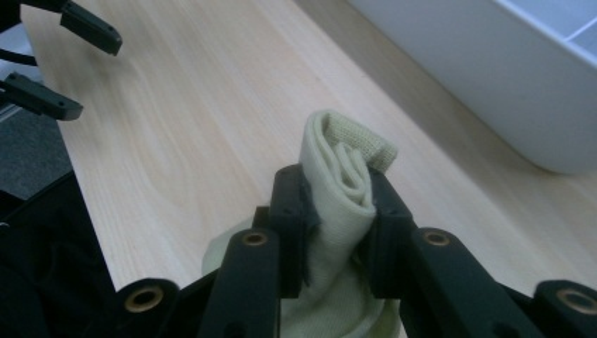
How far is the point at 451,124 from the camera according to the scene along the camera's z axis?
19.6cm

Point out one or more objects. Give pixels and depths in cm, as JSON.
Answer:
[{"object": "rolled pale yellow-green cloth", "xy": [341, 180], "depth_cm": 8.5}]

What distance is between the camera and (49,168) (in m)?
1.028

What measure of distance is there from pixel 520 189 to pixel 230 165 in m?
0.179

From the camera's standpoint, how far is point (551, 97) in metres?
0.134

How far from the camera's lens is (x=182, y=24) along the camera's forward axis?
0.876 feet

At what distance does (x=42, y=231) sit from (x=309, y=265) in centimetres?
34.2

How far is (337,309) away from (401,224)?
0.034m

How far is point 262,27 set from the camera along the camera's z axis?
0.251 meters

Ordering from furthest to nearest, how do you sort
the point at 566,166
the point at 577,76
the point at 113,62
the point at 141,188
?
1. the point at 113,62
2. the point at 141,188
3. the point at 566,166
4. the point at 577,76

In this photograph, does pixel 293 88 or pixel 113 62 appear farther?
pixel 113 62

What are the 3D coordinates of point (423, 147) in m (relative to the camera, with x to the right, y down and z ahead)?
(0.079, -0.014, 0.194)

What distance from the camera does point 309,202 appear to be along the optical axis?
87mm

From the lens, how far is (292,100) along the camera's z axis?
8.71 inches

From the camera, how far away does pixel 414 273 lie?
6.5 cm

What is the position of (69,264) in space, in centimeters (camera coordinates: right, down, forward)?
(-21.3, 8.9, 28.4)

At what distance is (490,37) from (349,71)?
9.7 centimetres
